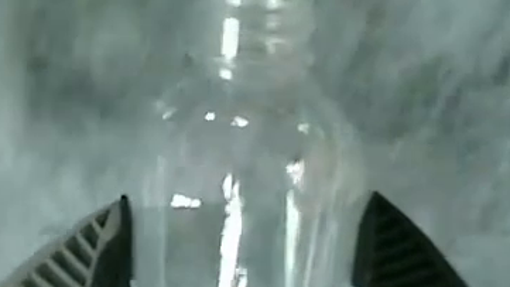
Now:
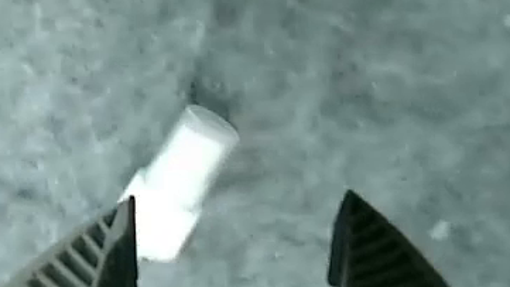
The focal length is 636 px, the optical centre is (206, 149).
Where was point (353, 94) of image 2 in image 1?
[68, 87]
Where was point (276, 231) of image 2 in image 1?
hidden
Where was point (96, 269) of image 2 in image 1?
on the gripper
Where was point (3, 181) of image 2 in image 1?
out of view
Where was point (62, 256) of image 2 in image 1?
on the gripper
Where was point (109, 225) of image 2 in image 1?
on the gripper
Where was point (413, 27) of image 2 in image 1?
out of view
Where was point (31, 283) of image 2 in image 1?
on the gripper
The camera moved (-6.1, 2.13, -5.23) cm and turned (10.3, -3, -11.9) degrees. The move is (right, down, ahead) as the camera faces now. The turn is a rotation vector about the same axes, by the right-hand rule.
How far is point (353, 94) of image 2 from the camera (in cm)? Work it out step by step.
In image 1: (68, 87)
Lens distortion: small
Corrected for the turn = (68, 87) rotated by (-10.3, 3, 11.9) degrees = (107, 178)
Shift in x = 107 - 353 = -246 px
Pixels from centre = 107 - 206 = -99 px
Depth = (focal length * move right - pixels from centre * move ahead) / shift = (636 * (-6.1) - (-99) * (-5.23)) / (-246) = (-3879.6 - 517.77) / (-246) = -4397.37 / (-246) = 17.9 cm
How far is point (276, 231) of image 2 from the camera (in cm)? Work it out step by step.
In image 1: hidden, so can't triangulate
Depth ~ 19.1 cm
